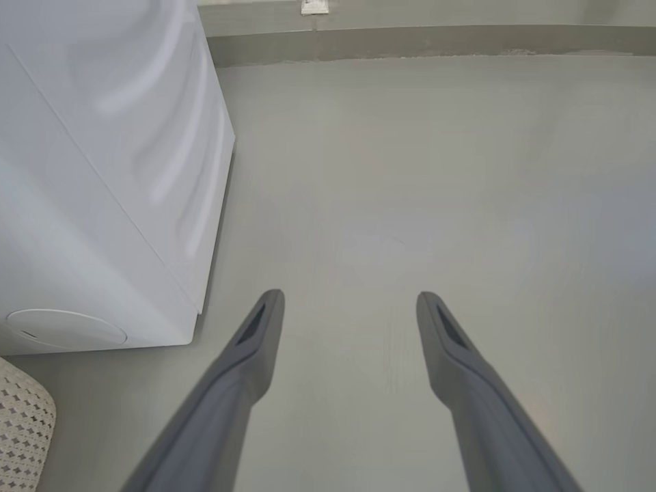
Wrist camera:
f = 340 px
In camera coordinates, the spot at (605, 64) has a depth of 77.3 centimeters.
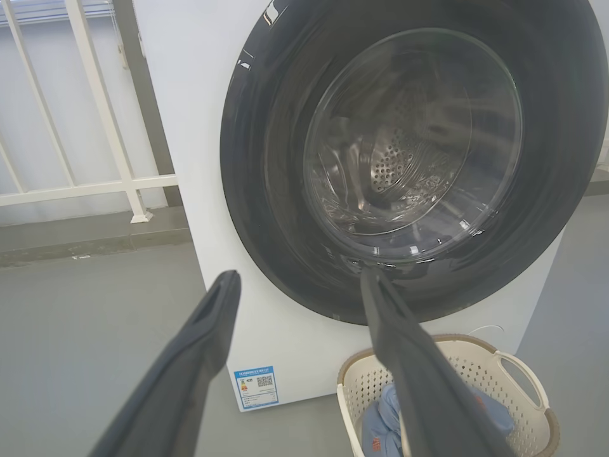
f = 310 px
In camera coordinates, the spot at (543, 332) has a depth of 71.3 centimeters.
